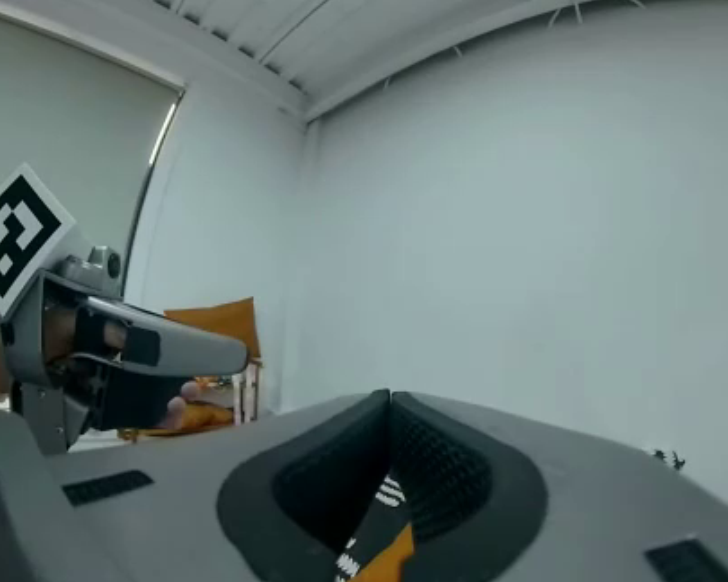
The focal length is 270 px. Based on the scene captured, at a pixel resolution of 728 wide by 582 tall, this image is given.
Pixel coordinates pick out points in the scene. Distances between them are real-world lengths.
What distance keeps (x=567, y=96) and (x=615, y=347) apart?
116.7 cm

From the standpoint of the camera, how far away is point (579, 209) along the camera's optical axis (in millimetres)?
881

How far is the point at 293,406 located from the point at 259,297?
79.6 cm

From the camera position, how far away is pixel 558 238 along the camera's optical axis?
0.938 metres

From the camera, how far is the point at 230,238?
5.682 feet

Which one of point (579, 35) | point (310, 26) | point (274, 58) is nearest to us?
point (579, 35)

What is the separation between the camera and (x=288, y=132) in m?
2.037

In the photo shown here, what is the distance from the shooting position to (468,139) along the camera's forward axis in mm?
1237

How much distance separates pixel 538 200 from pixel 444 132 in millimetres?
690

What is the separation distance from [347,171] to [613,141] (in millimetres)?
1604

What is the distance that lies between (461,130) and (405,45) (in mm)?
779

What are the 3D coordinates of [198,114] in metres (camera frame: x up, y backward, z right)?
(1.183, -1.517, -1.184)

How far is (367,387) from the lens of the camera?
58.66 inches

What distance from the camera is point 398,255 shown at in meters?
1.455

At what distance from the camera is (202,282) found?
5.245 feet

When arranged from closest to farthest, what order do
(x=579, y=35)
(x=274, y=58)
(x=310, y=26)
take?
(x=579, y=35)
(x=310, y=26)
(x=274, y=58)

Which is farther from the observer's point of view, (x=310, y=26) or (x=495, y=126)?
(x=310, y=26)

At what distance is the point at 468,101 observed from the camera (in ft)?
4.108

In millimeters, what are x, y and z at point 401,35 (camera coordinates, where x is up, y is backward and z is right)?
(1726, -1360, 223)

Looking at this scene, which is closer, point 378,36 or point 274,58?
point 378,36

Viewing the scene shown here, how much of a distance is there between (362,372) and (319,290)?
63.4 cm

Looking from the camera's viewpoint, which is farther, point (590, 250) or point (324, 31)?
point (324, 31)

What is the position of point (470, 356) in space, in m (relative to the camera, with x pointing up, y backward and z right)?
(-0.297, -1.143, 0.459)
